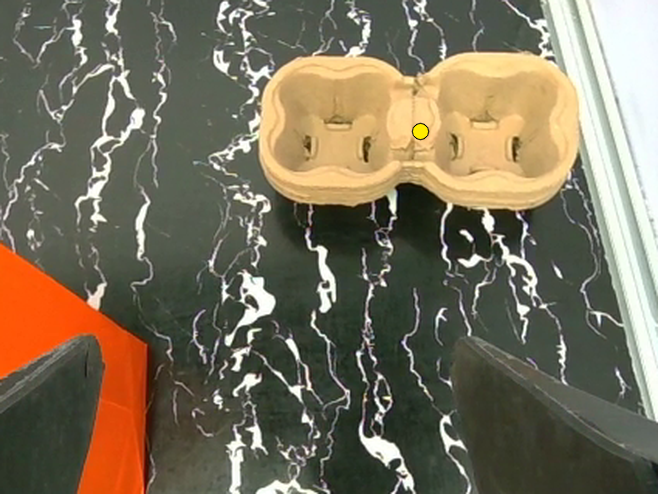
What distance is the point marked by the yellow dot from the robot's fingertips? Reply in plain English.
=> Right now, the point marked by the yellow dot is 30.2 cm from the gripper tips.
